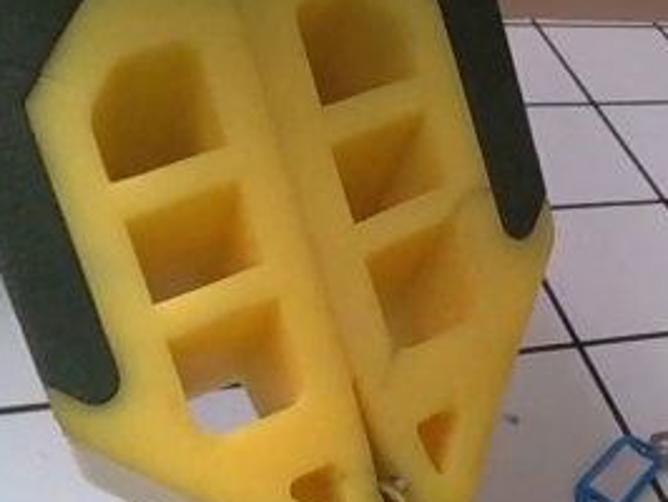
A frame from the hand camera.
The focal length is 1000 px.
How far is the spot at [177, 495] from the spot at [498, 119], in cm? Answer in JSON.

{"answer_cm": 4.7}

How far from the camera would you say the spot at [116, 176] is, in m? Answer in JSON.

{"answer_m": 0.094}

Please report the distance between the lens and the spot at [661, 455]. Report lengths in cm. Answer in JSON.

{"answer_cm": 40.6}

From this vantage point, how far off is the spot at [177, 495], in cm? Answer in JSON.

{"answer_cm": 8.9}

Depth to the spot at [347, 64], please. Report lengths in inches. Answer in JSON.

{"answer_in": 4.0}

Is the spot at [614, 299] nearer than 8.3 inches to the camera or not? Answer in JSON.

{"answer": false}

